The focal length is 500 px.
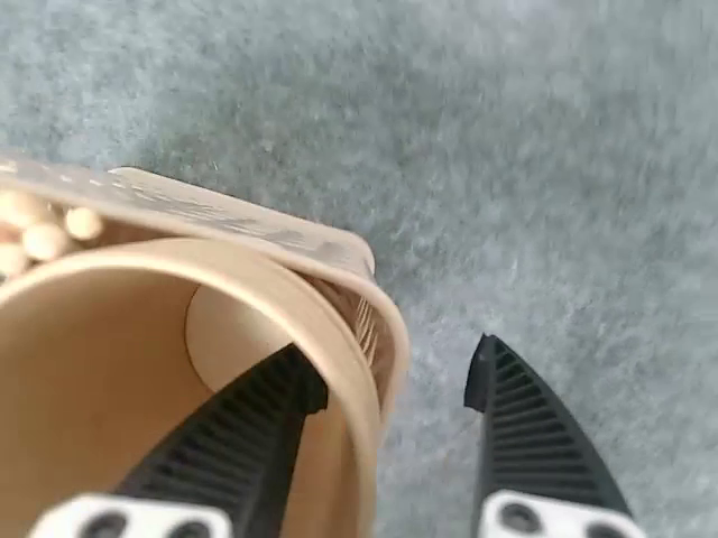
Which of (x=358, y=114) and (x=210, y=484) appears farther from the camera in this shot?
(x=358, y=114)

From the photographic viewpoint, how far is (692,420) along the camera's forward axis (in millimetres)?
267

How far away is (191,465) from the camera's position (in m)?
0.085

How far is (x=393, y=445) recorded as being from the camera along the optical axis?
10.48 inches

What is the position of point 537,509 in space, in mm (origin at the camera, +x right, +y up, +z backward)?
(25, -36, -76)

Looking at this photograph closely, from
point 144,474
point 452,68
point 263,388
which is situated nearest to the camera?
point 144,474

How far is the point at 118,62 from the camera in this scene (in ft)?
0.805

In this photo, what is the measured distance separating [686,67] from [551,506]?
0.250 m

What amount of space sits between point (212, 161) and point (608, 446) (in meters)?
0.252

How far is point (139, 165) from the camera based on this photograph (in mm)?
251

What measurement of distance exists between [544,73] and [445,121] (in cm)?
5.2

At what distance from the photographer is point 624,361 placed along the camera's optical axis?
0.262 meters

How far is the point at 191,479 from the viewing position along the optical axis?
0.082 metres

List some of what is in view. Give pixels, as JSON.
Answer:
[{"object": "top cup", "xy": [147, 337]}]

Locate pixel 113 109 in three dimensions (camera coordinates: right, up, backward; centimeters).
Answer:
(-12.5, 7.8, -24.8)

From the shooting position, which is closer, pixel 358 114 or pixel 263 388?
pixel 263 388

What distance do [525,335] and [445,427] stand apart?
0.063 m

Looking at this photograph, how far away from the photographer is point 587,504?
7.9 cm
